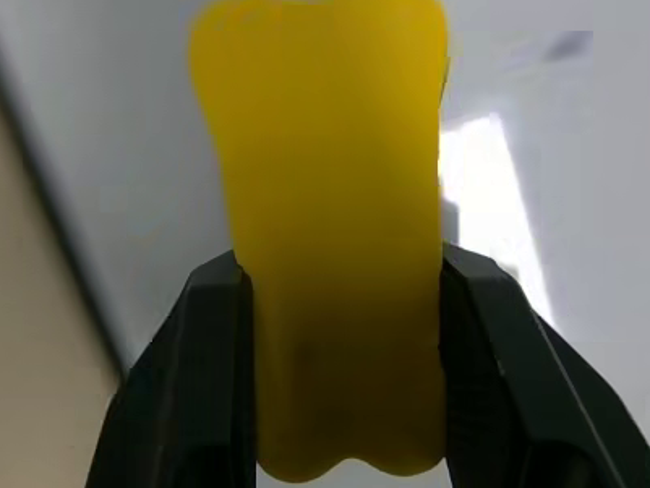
In camera coordinates, pixel (302, 261) has a depth of eight centimetres.
In this image, the depth of pixel (13, 469) is roughly eleven centimetres.
Of the two, pixel (639, 34) and pixel (235, 188), the farther is pixel (639, 34).
Measured from the camera, the closer of pixel (372, 46) and pixel (80, 114) is pixel (372, 46).
The camera depth at pixel (62, 0) is ten centimetres.
The vector from pixel (62, 0) to pixel (372, 46) has a length of five centimetres.
The segment joining pixel (639, 34) and pixel (13, 469) has a length of thirteen centimetres.
